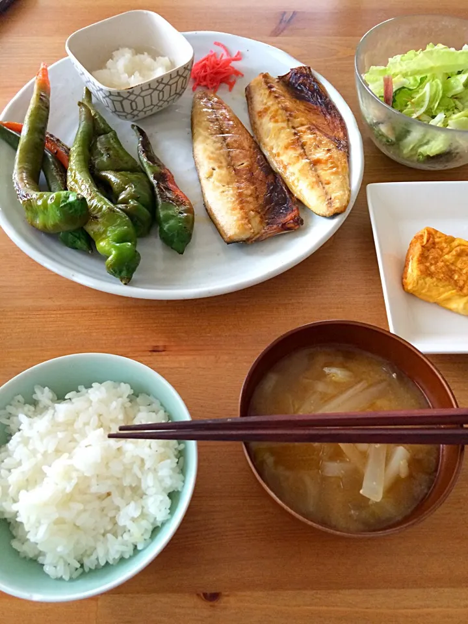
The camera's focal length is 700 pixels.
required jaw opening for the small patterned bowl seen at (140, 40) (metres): 0.091
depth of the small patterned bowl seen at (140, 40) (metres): 0.521
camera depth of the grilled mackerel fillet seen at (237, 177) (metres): 0.465
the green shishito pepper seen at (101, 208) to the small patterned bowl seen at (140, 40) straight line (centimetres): 17.2
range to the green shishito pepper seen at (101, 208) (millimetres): 423
